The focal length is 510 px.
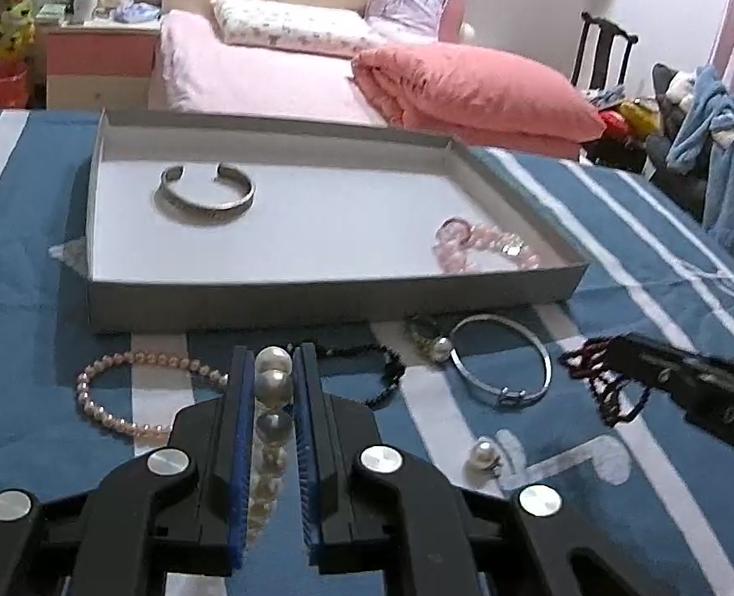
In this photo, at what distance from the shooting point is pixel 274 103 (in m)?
1.315

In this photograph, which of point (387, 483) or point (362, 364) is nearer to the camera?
point (387, 483)

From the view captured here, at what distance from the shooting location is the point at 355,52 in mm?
1831

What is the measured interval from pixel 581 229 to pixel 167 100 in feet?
4.374

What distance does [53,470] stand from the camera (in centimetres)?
16.5

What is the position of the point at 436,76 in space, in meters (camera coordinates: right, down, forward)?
(0.197, -0.570, 1.252)

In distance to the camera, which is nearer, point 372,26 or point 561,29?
point 372,26

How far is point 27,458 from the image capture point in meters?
0.163

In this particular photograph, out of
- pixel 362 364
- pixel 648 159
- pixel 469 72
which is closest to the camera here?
pixel 362 364

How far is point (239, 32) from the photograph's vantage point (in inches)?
63.69

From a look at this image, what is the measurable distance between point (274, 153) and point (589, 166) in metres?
0.472

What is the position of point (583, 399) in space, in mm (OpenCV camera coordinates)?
(133, 64, 291)

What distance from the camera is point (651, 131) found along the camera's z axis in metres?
2.063

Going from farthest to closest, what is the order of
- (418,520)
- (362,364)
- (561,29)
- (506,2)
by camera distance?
(561,29) → (506,2) → (362,364) → (418,520)

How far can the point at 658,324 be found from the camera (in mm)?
386

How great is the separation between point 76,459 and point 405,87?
1384 mm

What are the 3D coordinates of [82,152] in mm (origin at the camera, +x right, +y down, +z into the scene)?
(-216, -109, 339)

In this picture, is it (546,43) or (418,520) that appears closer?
(418,520)

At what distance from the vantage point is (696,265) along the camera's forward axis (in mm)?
521

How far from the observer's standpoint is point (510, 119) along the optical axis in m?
1.350

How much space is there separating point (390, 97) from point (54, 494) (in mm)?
1491

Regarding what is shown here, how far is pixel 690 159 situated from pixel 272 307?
6.832 feet

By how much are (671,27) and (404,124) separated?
2.161 meters
